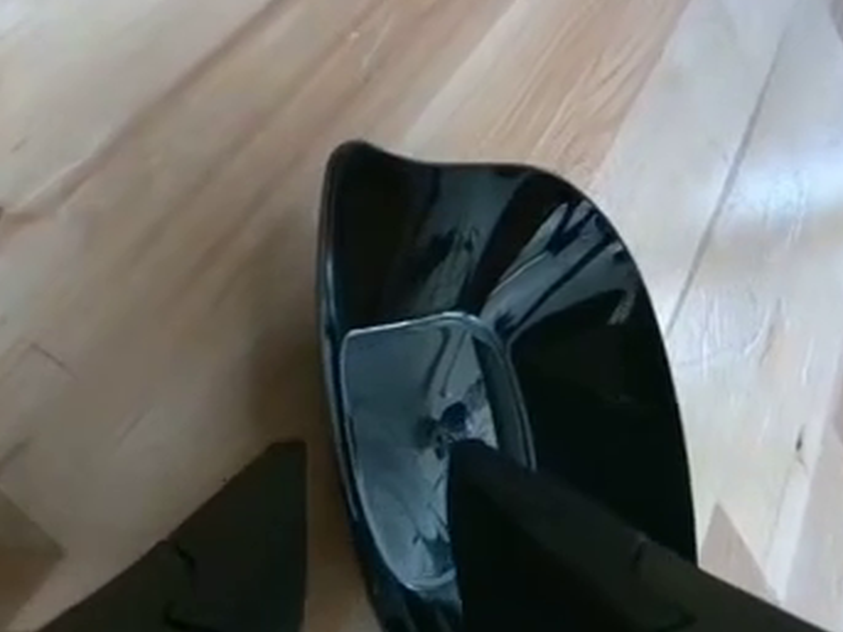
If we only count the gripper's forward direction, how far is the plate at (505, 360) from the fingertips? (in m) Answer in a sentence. The fingertips would draw level with the plate at (505, 360) after a forward move of 0.029 meters.
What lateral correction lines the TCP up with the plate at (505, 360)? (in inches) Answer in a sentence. Centering the tool tip on the plate at (505, 360) calls for a sideways translation of 0.9 inches to the right.
